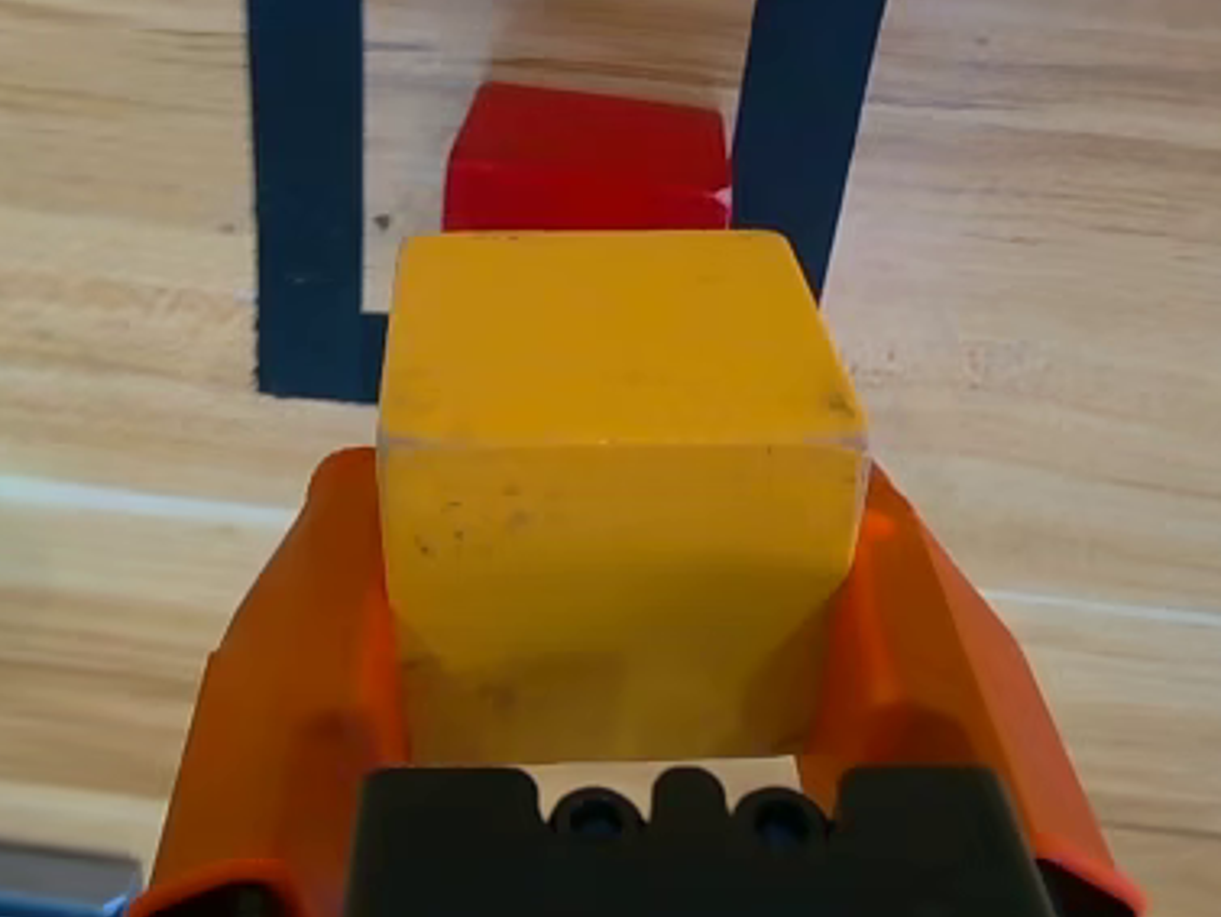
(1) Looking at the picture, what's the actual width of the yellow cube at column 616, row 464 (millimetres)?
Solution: Best guess: 43 millimetres.
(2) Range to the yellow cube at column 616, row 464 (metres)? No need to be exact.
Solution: I'd estimate 0.11 metres.
